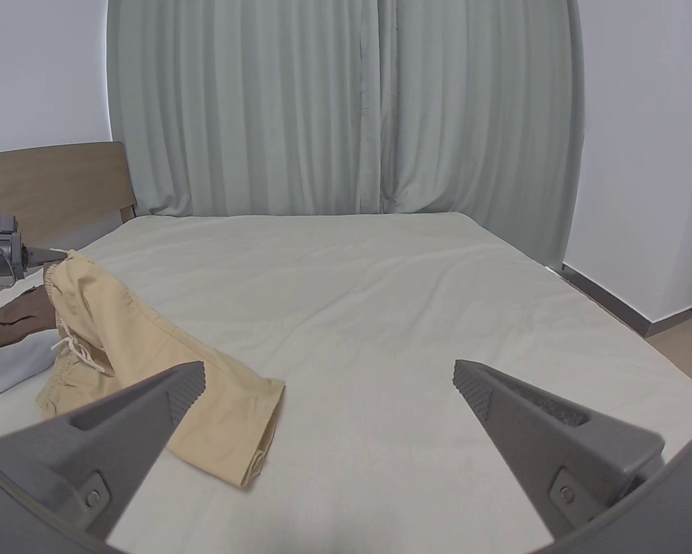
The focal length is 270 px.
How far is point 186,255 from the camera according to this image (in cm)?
90.1

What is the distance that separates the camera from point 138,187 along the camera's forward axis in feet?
4.083

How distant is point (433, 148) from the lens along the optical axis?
1.272 meters

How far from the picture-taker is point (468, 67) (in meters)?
1.076

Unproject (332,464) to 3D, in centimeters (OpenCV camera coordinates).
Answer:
(-1.5, 24.6, 32.4)

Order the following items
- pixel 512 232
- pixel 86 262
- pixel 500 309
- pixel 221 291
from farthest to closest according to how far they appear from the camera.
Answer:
1. pixel 512 232
2. pixel 221 291
3. pixel 500 309
4. pixel 86 262

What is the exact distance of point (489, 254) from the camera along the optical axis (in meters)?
0.948

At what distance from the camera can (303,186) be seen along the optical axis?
138.0 cm

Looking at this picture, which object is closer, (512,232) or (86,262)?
(86,262)

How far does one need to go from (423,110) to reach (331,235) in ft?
2.665

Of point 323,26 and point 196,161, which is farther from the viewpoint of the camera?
point 196,161

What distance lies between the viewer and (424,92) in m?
1.139

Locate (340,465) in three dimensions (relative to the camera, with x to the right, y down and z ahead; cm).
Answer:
(-0.5, 24.6, 32.3)

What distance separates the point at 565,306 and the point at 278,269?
83.3 cm

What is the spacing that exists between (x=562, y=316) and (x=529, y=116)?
4.095 ft

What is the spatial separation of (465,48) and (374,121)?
650 mm

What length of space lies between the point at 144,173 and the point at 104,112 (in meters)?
0.473

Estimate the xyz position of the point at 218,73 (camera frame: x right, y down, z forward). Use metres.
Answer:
(-0.651, -1.020, 1.038)

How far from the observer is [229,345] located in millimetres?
517

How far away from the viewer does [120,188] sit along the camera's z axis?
3.882 feet

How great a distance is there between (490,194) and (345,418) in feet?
4.859

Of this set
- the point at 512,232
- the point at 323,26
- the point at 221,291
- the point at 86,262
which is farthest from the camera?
the point at 512,232

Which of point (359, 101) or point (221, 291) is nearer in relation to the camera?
point (221, 291)
